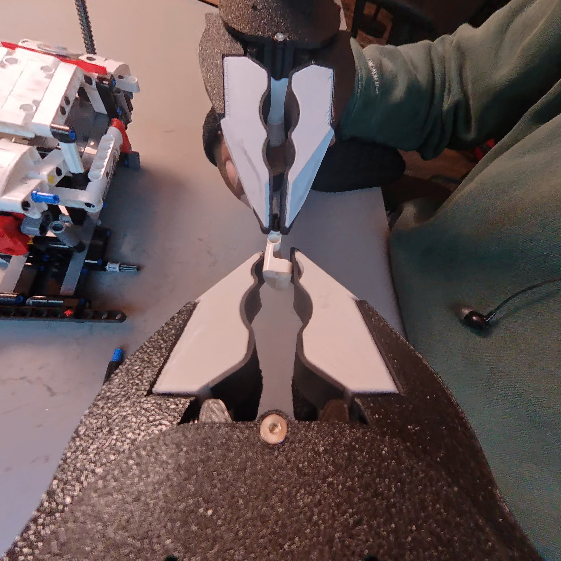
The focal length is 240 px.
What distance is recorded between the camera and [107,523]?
40 mm

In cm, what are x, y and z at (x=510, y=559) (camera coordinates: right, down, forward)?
(3.8, 4.6, 3.9)

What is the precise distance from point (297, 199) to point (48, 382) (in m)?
0.183

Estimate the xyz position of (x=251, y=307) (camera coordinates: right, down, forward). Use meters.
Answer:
(-0.012, 0.011, 0.100)

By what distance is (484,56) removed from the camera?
243 mm

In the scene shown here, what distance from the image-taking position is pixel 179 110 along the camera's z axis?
0.920ft

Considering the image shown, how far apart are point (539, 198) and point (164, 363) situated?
0.747ft

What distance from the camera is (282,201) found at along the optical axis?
125 millimetres

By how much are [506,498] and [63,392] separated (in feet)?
0.908

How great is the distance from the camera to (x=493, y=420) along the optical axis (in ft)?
0.499

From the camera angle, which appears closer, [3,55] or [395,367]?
[395,367]

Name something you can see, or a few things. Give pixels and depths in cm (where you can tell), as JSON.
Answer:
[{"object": "small black pin", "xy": [275, 219], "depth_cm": 12.9}, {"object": "loose blue-tipped pin", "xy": [115, 357], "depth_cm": 15.1}, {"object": "green sleeve", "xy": [425, 100], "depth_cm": 27.1}, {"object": "half-built toy truck", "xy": [57, 145]}, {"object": "grey table", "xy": [170, 212], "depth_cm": 21.6}]

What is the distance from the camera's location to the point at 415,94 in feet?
0.867

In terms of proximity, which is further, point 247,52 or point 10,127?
point 247,52

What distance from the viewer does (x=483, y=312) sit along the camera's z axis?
0.167m

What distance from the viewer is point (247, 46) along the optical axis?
0.141 meters

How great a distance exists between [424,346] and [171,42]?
506mm
